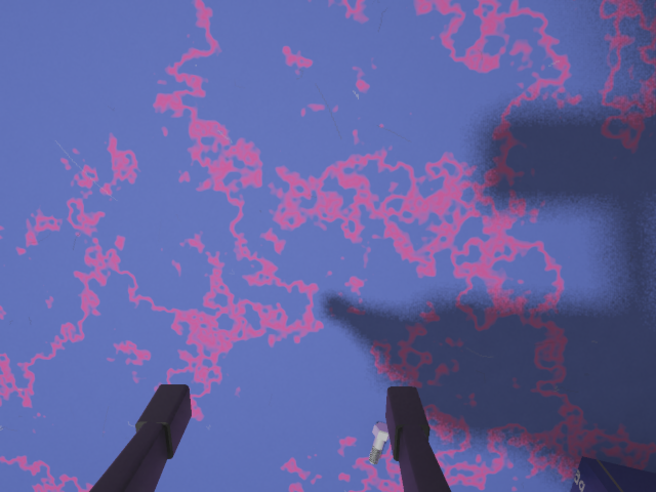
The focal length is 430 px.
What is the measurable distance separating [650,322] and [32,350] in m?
0.35

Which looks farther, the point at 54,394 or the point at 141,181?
the point at 54,394

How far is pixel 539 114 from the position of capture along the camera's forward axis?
209 mm

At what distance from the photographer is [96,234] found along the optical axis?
0.25m

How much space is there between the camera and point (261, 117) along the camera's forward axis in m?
0.22

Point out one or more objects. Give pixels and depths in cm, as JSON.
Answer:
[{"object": "bolt", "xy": [378, 442], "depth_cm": 24.0}]

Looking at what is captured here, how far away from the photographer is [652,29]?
19.8 cm

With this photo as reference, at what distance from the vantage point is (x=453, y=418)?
240 mm

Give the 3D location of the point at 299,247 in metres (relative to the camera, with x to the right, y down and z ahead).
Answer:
(-0.015, 0.001, 0.234)

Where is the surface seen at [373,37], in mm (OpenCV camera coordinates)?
(23, -104, 212)

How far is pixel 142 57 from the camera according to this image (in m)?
0.23

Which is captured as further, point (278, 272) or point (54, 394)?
point (54, 394)

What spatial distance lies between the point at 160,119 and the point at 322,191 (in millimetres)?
96

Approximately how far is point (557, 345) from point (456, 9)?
17.9cm

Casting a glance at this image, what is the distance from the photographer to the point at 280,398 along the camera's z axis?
250 mm

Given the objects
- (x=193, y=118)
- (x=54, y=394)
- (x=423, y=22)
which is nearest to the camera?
(x=423, y=22)

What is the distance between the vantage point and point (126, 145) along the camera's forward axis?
0.771 ft

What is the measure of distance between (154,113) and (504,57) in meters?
0.18
